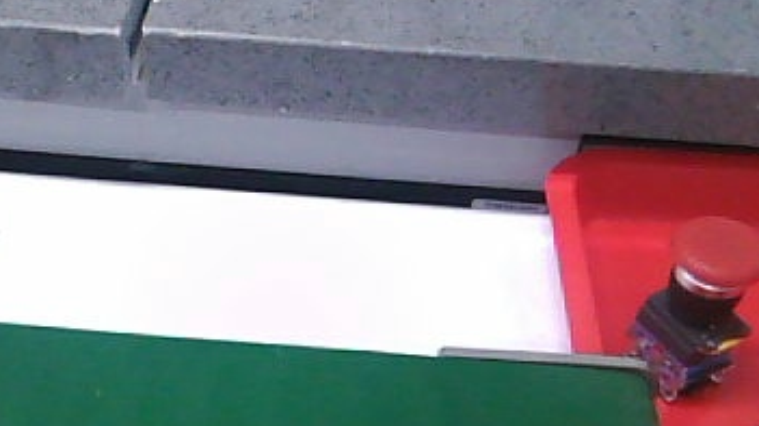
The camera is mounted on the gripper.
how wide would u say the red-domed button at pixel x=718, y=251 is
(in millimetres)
It's about 35 millimetres across.

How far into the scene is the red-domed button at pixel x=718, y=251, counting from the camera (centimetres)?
41.9 centimetres or so.

